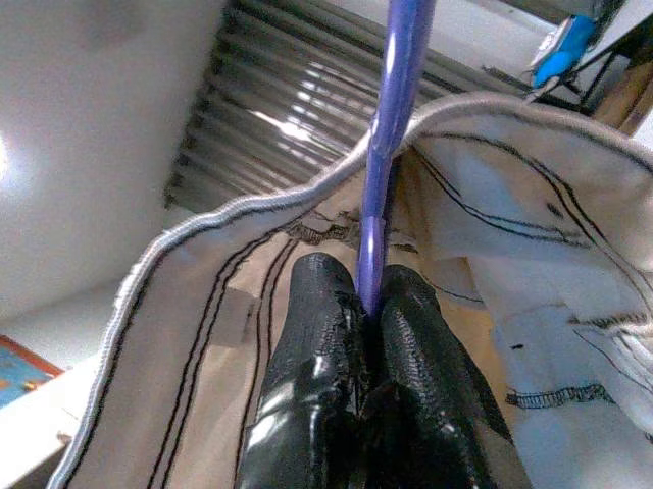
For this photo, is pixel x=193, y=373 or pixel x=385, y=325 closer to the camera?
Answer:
pixel x=385, y=325
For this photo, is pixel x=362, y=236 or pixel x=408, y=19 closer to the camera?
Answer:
pixel x=408, y=19
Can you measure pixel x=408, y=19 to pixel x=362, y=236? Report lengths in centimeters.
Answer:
4.1
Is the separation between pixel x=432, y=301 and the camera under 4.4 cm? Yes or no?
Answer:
No.
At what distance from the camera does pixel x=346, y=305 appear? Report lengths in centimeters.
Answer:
7.1
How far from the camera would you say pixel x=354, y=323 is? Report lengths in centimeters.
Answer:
6.8
